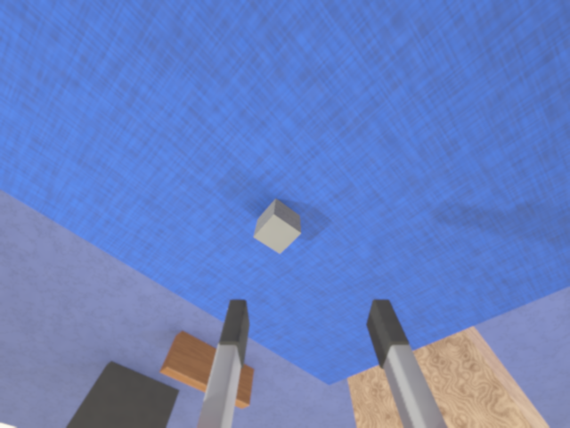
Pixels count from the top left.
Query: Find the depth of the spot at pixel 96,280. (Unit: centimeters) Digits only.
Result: 140
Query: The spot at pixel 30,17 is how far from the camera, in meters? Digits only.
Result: 0.18
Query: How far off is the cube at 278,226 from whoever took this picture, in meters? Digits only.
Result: 0.23
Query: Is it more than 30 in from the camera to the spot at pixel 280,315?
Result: no
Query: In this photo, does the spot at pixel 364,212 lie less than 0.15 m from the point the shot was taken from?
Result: no
